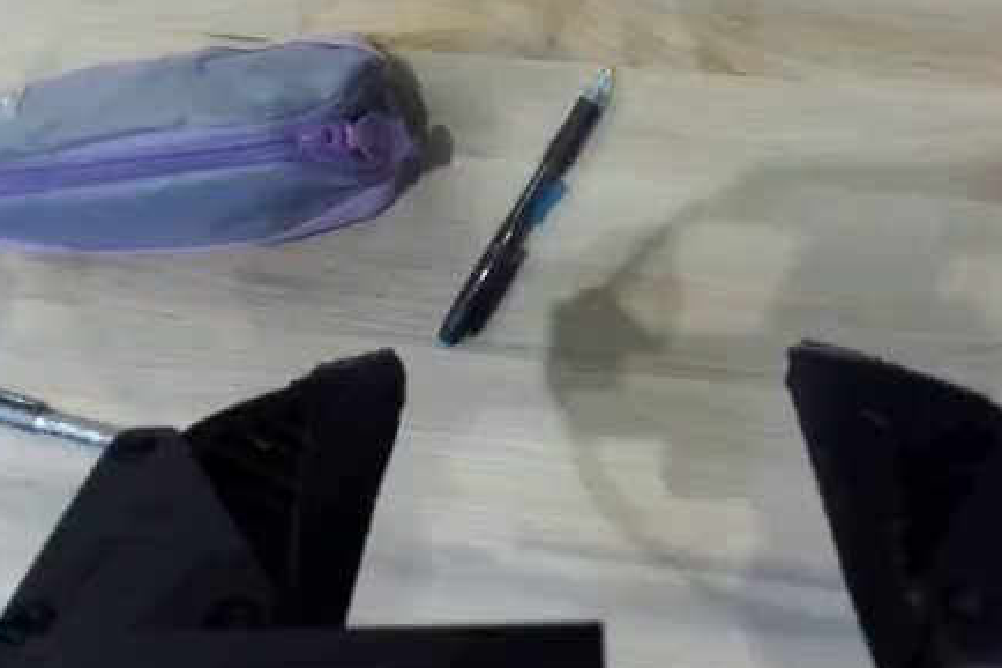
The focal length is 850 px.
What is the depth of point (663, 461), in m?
0.39
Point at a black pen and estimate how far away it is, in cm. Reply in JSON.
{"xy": [495, 271], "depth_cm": 38.5}
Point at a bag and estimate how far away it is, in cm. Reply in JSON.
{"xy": [218, 146], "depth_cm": 30.8}
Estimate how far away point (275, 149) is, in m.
0.31
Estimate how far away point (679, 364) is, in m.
0.38
